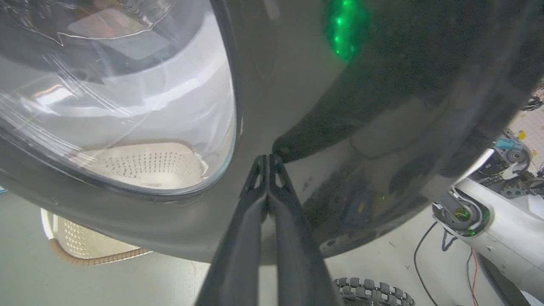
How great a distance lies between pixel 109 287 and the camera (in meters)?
0.422

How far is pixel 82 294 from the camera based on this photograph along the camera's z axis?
0.396m

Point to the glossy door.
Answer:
(383, 106)

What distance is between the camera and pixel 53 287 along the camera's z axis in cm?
38.1

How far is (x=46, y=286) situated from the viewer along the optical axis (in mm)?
377

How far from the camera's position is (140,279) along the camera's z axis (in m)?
0.453

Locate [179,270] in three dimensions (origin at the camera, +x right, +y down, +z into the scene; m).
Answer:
(-0.218, 0.297, 0.497)

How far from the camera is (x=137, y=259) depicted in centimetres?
47.1

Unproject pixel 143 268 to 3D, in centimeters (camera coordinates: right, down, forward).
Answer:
(-28.9, 27.5, 46.7)

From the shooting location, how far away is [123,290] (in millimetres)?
431

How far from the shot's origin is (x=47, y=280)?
0.382 m
